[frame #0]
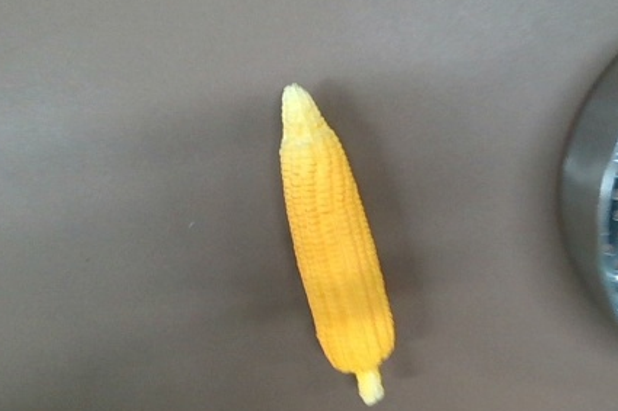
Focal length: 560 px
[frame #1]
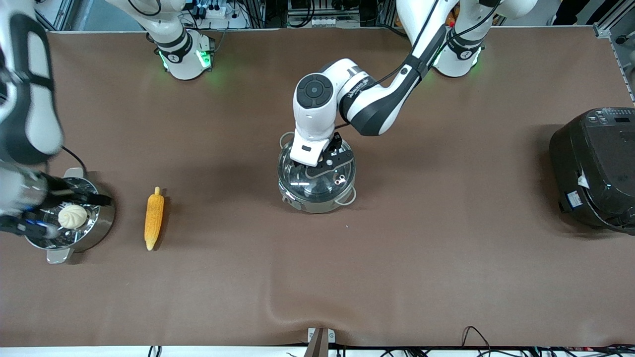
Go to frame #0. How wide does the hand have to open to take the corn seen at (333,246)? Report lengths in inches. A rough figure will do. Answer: Best guess: 2 in.
